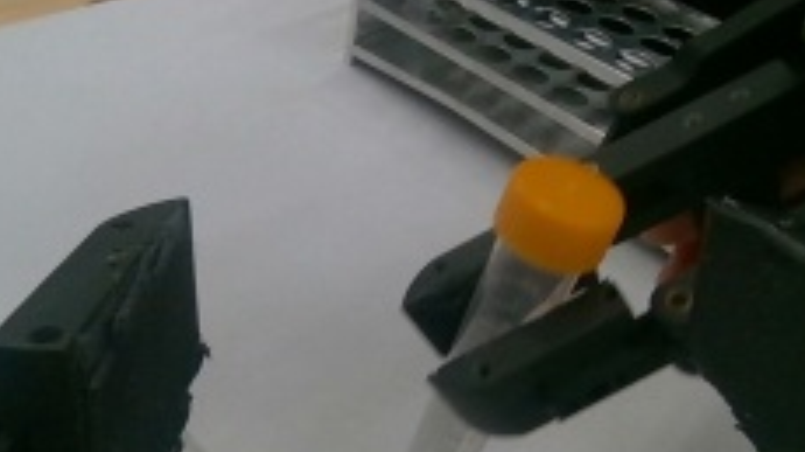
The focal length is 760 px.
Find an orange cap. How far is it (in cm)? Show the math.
Position in the image: (561, 211)
Opposite edges: (506, 186), (609, 238)
Span in the image = √((609 - 506)² + (238 - 186)²) = 115 px
Real span ≈ 2.0 cm
Distance = focal length · real span / span in the image = 760 · 2.0 / 115 = 13.2 cm
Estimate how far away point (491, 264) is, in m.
0.142
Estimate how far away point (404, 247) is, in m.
0.334
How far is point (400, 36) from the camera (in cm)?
42.6
